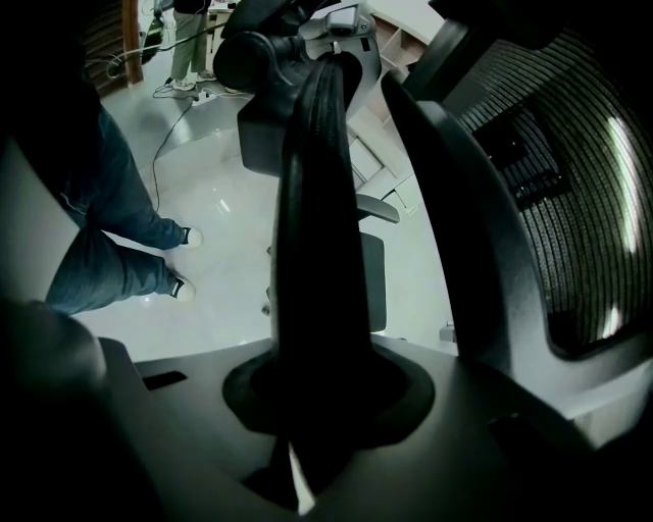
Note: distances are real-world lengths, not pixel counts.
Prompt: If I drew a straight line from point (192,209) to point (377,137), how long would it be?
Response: Around 125.9 cm, point to point.

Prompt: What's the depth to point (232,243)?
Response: Approximately 90.6 cm.

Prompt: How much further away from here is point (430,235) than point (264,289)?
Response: Just about 77.1 cm.

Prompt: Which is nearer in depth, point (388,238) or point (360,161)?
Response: It looks like point (360,161) is nearer.

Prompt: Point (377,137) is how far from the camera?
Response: That's 72.1 cm.

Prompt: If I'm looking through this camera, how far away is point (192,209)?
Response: The camera is 82.5 cm from point (192,209).

